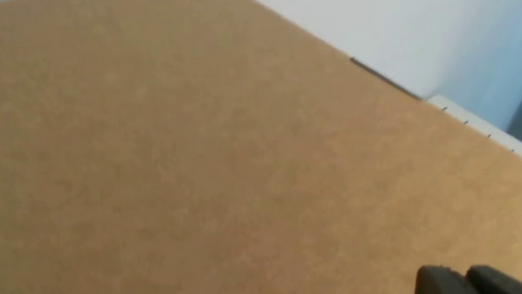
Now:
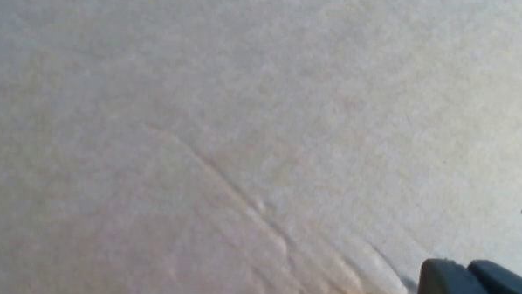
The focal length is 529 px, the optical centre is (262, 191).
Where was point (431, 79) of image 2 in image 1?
[476, 252]
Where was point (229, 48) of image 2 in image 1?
[310, 242]
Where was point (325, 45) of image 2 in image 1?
[384, 233]
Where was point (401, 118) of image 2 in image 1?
hidden
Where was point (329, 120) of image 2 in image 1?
[393, 292]
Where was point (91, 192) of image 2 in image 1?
out of view
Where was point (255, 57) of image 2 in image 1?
[331, 247]
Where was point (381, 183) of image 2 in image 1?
out of view
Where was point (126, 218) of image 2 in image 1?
out of view
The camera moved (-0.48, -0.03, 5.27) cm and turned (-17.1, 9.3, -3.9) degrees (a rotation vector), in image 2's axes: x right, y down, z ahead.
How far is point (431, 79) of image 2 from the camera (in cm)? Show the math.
In image 1: (476, 252)
Lens distortion: small
Without the rotation = (476, 252) rotated by (17.1, -9.3, 3.9) degrees = (383, 105)
Shift in x = 383 - 431 = -48 px
Pixels from centre = 383 - 262 = 121 px
Depth = (focal length * move right - pixels from centre * move ahead) / shift = (529 * (-0.48) - 121 * 5.27) / (-48) = (-253.92 - 637.67) / (-48) = -891.59 / (-48) = 18.6 cm
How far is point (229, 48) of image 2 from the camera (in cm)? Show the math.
In image 1: (310, 242)
Lens distortion: small
Without the rotation = (310, 242) rotated by (17.1, -9.3, 3.9) degrees = (225, 83)
Shift in y = 83 - 48 = 35 px
Pixels from centre = 83 - 191 = -108 px
Depth = (focal length * move down - pixels from centre * move ahead) / shift = (529 * (-0.03) - (-108) * 5.27) / 35 = (-15.87 - (-569.16)) / 35 = 553.29 / 35 = 15.8 cm
